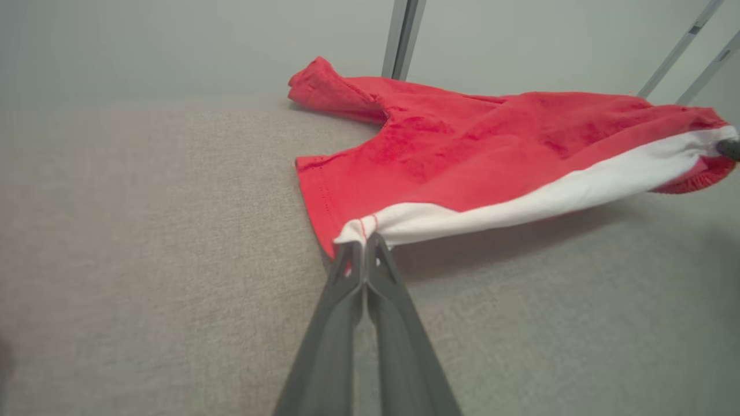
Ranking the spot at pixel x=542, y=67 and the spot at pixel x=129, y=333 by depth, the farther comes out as the spot at pixel x=542, y=67.
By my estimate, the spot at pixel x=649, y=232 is 242 mm from the camera.
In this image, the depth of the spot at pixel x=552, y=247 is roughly 204 mm.
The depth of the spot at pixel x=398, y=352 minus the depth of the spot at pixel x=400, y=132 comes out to -181 mm.
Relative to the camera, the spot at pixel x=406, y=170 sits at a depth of 221 mm.
